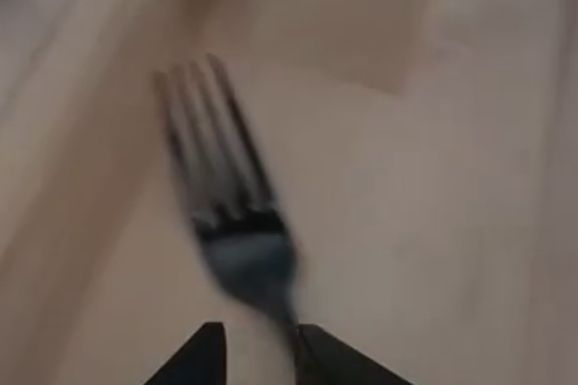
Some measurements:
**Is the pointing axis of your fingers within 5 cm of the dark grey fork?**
yes

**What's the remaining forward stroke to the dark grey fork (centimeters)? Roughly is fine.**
5

